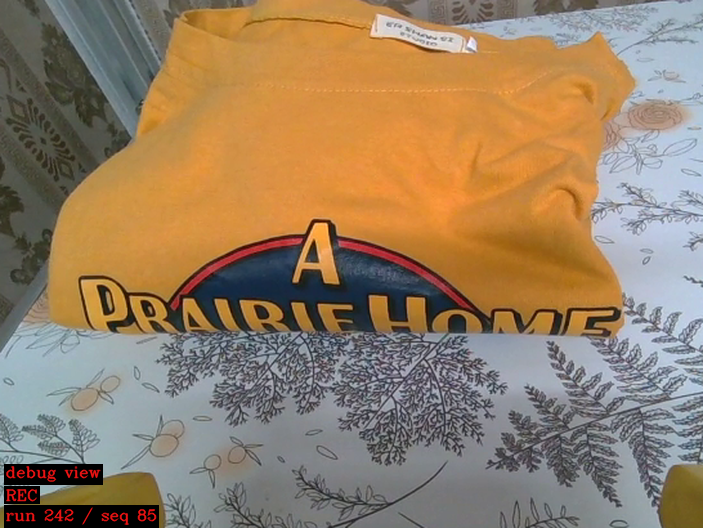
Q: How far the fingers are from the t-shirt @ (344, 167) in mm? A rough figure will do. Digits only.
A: 126
